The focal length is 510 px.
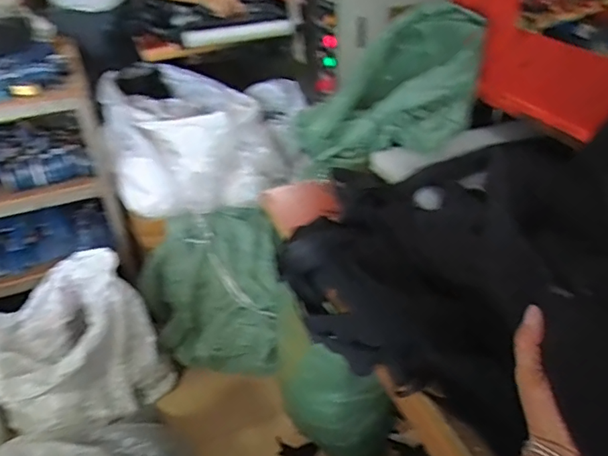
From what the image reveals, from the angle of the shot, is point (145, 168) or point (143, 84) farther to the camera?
point (143, 84)

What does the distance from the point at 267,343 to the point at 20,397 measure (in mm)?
723

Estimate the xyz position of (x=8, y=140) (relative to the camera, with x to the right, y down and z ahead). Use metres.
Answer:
(-0.968, -0.287, 1.719)

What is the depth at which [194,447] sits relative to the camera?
1.57m

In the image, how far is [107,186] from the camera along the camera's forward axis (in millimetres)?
1634

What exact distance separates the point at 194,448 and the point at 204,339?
1.101 ft

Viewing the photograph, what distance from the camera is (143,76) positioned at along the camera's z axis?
188.9 cm

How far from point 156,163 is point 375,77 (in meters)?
0.84

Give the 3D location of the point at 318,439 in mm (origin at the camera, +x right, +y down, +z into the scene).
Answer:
(47, 674, 1635)

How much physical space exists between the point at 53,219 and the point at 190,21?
83.0cm

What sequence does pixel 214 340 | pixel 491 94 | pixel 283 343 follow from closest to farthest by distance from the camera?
pixel 491 94
pixel 283 343
pixel 214 340

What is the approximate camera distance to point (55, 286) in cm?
158.6

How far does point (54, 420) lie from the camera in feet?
5.36

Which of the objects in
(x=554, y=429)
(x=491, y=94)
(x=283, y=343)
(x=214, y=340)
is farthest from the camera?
(x=214, y=340)

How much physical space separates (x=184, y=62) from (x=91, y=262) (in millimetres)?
792

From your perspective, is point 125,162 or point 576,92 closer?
point 576,92

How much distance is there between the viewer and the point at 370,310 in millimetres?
627

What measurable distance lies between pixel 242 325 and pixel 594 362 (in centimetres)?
141.8

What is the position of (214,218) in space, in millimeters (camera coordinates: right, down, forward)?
(-282, -31, 1627)

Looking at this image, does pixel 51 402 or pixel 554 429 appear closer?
pixel 554 429

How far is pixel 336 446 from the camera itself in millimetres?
1618

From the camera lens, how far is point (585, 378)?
406 mm

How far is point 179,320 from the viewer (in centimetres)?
171.5
